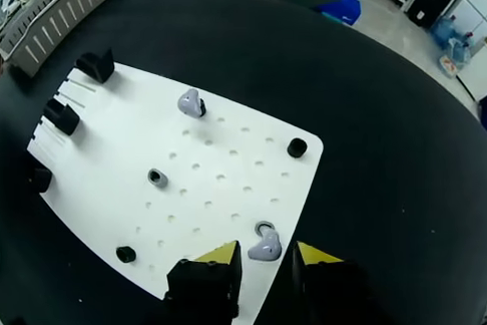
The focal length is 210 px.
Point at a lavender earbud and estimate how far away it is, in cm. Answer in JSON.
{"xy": [264, 243], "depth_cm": 10.3}
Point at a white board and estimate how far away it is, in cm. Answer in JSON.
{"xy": [222, 163], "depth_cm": 14.6}
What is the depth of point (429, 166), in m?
0.18
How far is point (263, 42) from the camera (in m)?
0.20
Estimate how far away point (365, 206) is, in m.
0.16
